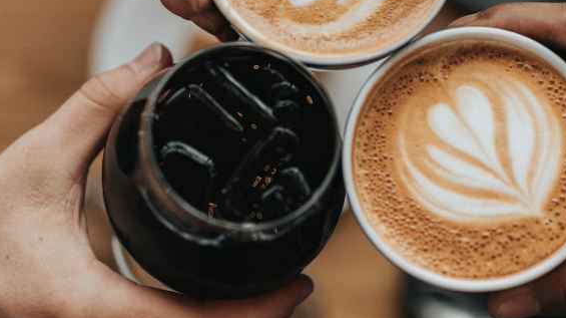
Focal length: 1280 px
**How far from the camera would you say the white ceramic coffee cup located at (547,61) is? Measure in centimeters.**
48.5 cm

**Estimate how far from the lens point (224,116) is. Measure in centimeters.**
44.7 cm

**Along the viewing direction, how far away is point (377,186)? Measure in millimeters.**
485 mm

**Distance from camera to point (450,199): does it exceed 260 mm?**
yes

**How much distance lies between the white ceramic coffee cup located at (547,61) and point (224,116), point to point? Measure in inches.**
5.0 in

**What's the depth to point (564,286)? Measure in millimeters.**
479 mm

